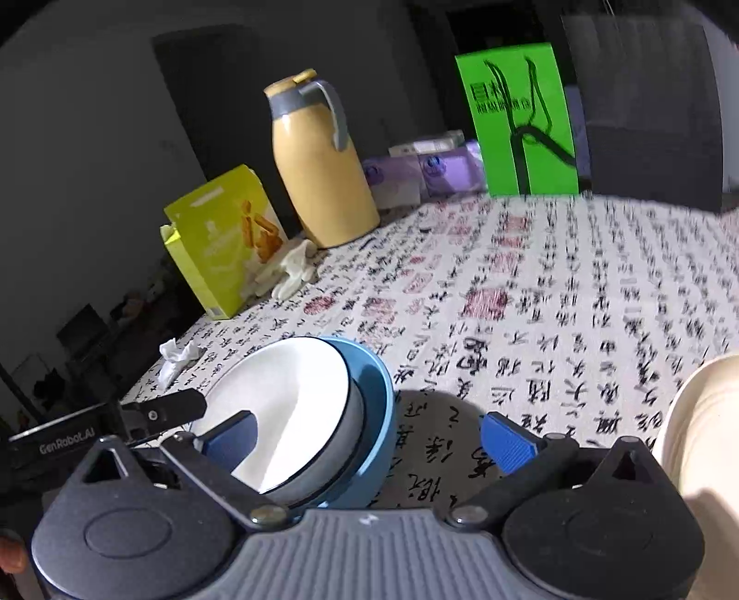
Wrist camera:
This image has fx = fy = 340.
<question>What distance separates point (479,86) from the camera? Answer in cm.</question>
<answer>45.9</answer>
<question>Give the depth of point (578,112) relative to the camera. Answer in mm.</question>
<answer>427</answer>
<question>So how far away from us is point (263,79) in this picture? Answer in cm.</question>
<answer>235.3</answer>
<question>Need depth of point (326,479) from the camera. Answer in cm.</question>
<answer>15.9</answer>
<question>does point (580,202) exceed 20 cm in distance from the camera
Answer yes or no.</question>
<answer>Yes.</answer>
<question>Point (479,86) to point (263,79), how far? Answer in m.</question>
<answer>2.893</answer>
